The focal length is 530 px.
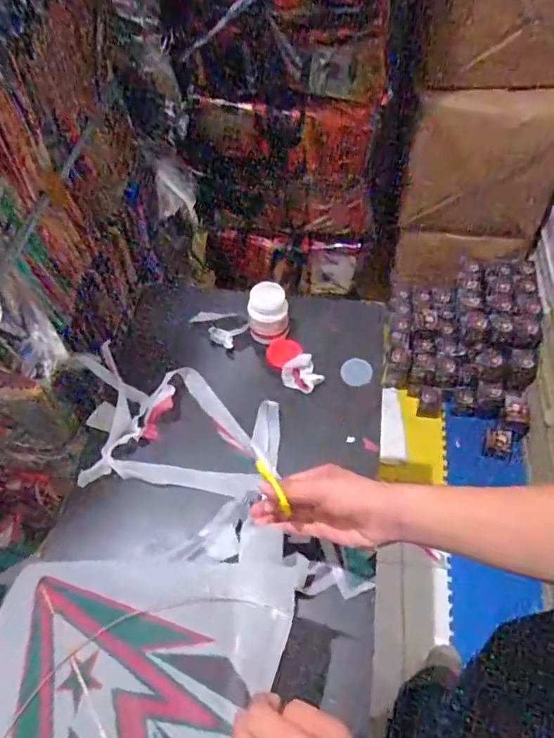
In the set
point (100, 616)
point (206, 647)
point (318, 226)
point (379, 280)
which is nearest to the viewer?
point (206, 647)

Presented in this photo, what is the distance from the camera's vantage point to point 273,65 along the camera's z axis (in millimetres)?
1046

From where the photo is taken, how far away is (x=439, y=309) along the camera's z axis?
1.550 meters

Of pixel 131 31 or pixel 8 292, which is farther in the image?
pixel 131 31

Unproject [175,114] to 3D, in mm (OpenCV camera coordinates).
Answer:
(-236, -593, 1242)

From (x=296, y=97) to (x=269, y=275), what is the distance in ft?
1.666

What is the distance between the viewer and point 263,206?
136.6 centimetres

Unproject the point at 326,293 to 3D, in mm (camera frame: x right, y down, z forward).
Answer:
(141, -214, 1516)

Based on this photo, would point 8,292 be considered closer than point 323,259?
Yes

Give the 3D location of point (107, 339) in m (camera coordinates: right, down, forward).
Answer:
(-0.263, -0.046, 0.831)

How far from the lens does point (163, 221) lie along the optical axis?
129.1 centimetres

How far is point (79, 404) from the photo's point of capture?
86.6 centimetres

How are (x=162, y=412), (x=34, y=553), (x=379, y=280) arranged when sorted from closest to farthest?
(x=162, y=412), (x=34, y=553), (x=379, y=280)

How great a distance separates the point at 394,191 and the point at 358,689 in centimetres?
115.5

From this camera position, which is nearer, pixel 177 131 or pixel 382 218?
pixel 177 131

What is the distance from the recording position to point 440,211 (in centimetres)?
141.0

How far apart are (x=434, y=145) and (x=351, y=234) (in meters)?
0.296

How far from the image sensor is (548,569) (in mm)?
435

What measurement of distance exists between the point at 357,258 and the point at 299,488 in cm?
102.9

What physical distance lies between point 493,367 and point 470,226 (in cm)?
38.9

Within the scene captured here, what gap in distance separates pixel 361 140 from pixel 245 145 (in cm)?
26.6

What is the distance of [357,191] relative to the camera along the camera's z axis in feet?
4.364

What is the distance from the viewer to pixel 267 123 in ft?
3.916
